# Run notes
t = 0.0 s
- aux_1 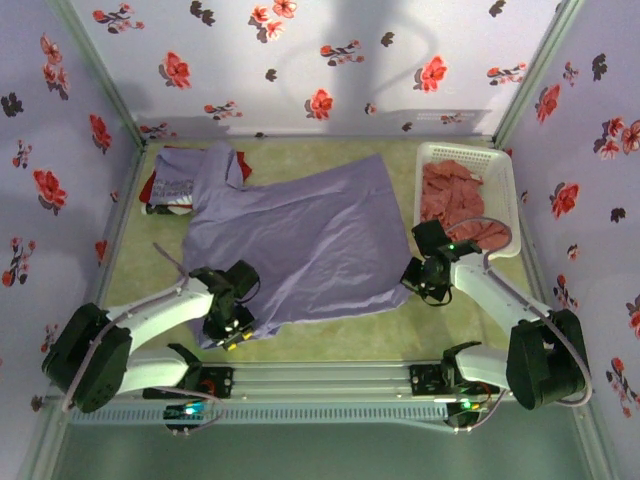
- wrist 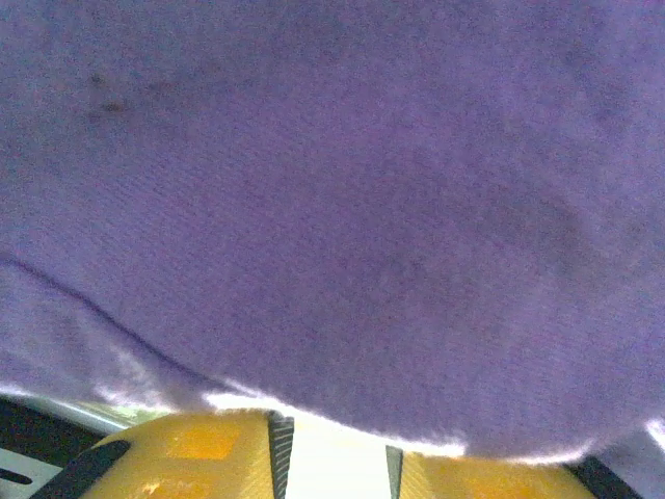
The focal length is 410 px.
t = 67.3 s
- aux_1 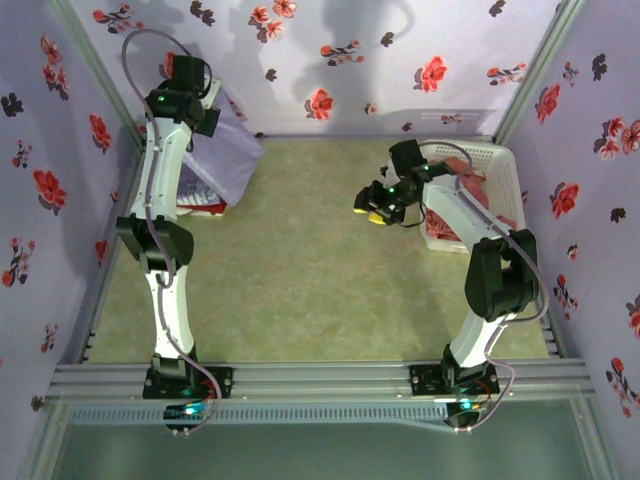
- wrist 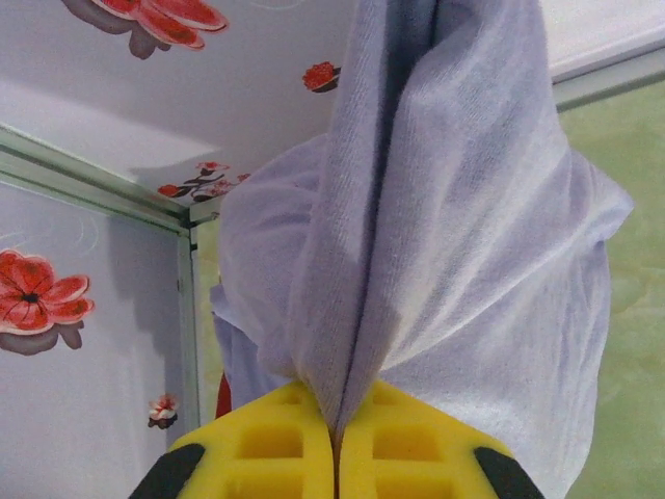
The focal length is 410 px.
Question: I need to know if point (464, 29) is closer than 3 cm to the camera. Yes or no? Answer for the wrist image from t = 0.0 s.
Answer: No.

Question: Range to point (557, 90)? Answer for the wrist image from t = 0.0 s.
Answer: Looks like 4.3 cm.

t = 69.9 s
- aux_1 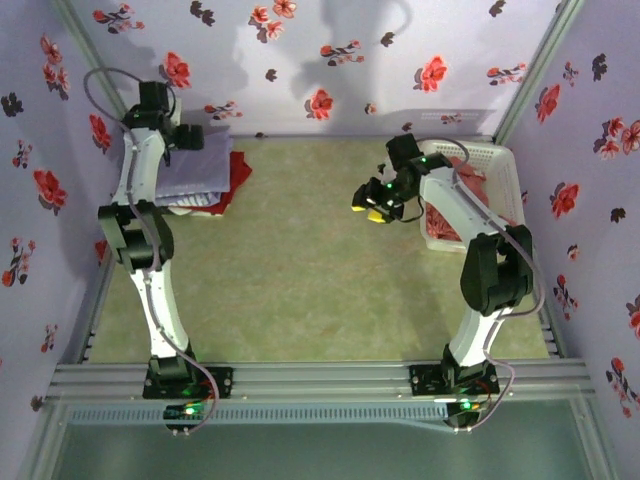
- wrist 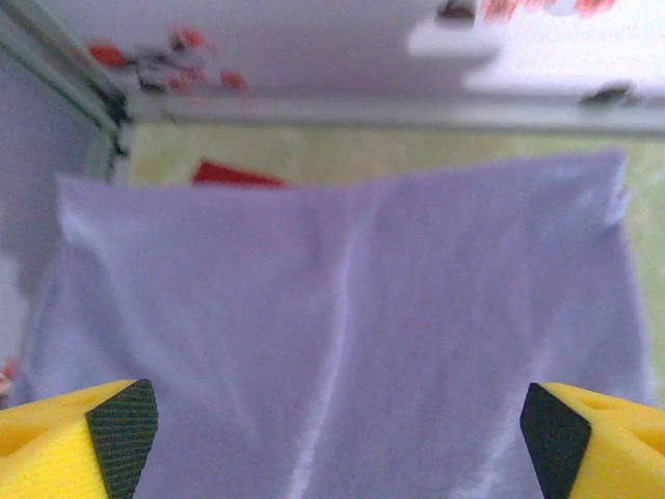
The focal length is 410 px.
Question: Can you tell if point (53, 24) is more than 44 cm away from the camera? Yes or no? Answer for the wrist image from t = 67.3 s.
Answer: No.

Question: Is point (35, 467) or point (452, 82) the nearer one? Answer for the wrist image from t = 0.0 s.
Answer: Point (452, 82) is in front.

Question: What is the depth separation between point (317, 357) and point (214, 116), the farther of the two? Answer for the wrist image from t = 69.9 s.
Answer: About 13.5 cm further away.

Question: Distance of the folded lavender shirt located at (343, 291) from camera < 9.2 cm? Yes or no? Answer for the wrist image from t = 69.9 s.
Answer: No.

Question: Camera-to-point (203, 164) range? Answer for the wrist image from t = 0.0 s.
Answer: About 4.4 cm.

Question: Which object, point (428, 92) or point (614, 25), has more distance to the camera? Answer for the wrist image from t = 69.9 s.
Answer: The farther one is point (428, 92).

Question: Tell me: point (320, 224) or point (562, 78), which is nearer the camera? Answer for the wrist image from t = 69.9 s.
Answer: Pretty sure it's point (320, 224).

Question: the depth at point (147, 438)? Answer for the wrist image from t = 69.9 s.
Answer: Approximately 9.2 cm.

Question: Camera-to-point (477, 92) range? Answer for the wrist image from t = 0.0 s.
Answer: I'd say 4.3 cm.

